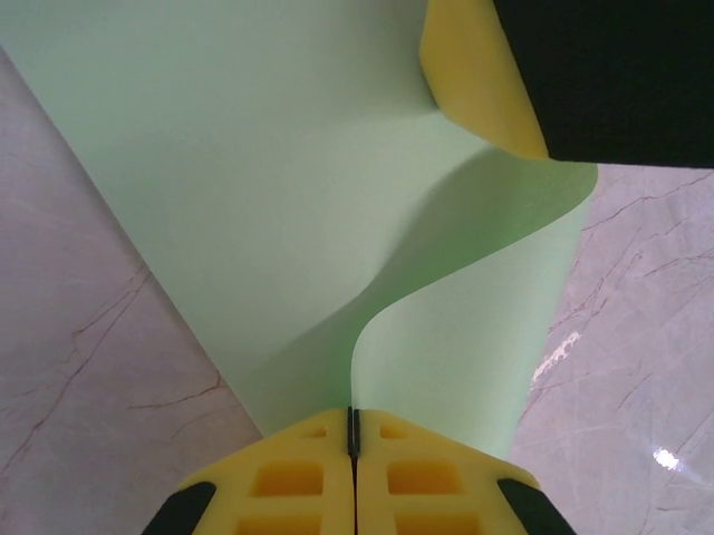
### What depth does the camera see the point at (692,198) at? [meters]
Roughly 0.140 m

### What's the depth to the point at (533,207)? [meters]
Roughly 0.115 m

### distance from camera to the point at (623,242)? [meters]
Roughly 0.129 m

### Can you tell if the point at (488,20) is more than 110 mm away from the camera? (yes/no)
No

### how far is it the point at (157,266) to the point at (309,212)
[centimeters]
Roughly 3.1 cm

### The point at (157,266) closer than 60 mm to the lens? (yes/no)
No

